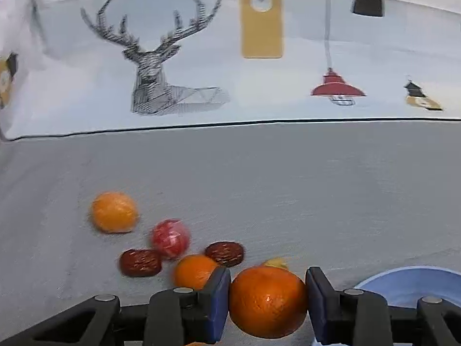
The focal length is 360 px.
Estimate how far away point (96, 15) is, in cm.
40.8
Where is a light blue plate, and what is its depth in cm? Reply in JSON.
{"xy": [405, 284], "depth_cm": 26.5}
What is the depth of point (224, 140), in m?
0.39
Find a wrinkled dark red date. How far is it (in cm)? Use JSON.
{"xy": [136, 263], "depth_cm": 25.6}
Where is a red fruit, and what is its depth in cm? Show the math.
Position in the image: (169, 236)
Edges: (158, 250), (184, 224)
Span in the image = sqrt((184 - 158)^2 + (250 - 224)^2) = 37 px
True span: about 2.9 cm
Depth = focal length * true span / span in the image = 360 * 2.9 / 37 = 28.2 cm
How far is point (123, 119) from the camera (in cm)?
39.8
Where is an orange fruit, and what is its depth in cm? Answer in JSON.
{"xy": [268, 298], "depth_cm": 13.2}
